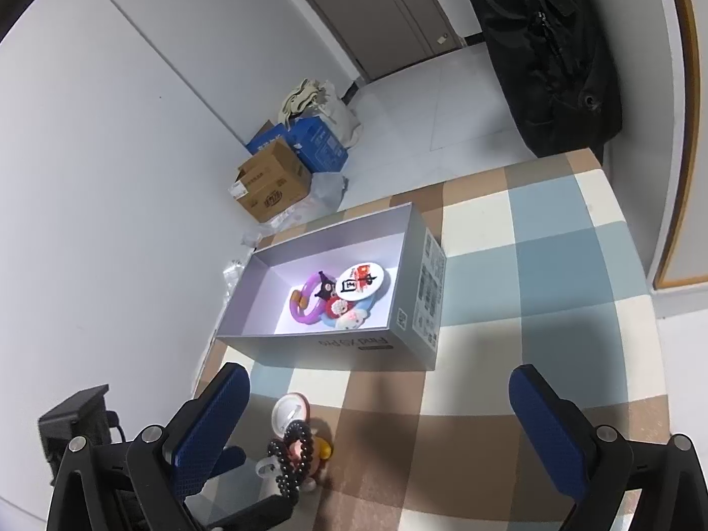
is a 7 cm opening between the fingers wide enough for the printed round badge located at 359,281?
A: No
B: Yes
B

If the robot picked up the grey cardboard box located at 398,333 and carried it to the printed round badge, would that object end up farther from the camera or closer to it than where it started?
A: closer
B: farther
B

